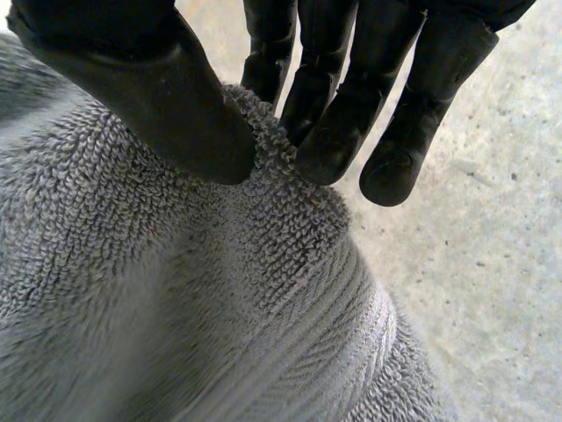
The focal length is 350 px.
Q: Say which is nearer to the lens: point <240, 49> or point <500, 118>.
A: point <500, 118>
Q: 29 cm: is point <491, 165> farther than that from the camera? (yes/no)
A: yes
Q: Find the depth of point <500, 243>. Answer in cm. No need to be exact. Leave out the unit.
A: 53
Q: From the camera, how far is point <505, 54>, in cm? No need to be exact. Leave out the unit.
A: 59
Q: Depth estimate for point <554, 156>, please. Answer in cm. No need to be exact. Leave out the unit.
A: 54
